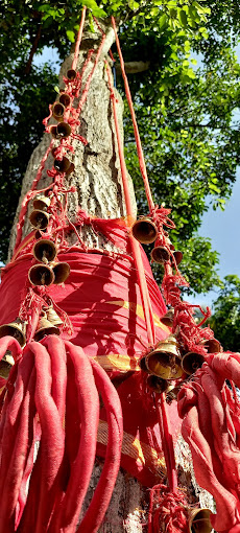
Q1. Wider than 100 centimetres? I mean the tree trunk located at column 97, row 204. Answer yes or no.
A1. no

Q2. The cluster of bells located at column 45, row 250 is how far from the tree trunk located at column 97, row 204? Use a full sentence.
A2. The tree trunk located at column 97, row 204 and the cluster of bells located at column 45, row 250 are 74.8 centimetres apart.

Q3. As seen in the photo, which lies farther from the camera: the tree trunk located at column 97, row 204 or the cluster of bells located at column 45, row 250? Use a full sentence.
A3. Of the tree trunk located at column 97, row 204 and the cluster of bells located at column 45, row 250, the more distant from the viewpoint is the tree trunk.

